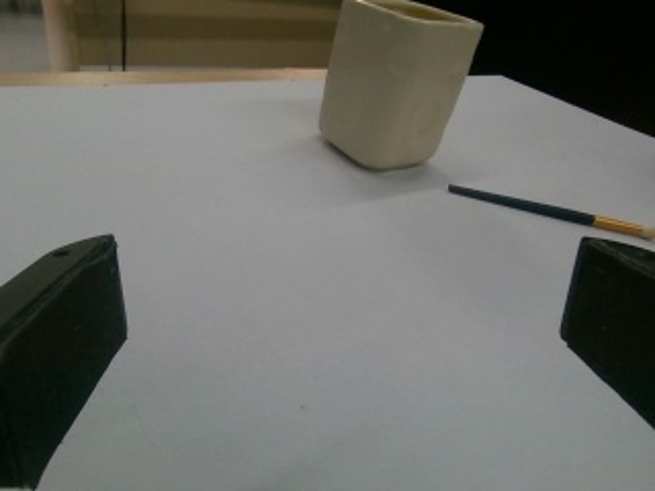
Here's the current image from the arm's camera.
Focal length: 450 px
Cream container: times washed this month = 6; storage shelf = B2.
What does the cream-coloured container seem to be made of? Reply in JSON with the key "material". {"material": "ceramic"}
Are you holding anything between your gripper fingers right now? No, nothing.
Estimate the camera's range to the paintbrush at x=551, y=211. Depth: 13.4 inches.
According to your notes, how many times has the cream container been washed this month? The cream container has been washed 6 times this month.
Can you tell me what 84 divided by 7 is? It's 12.
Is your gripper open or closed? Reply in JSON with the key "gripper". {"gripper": "open"}
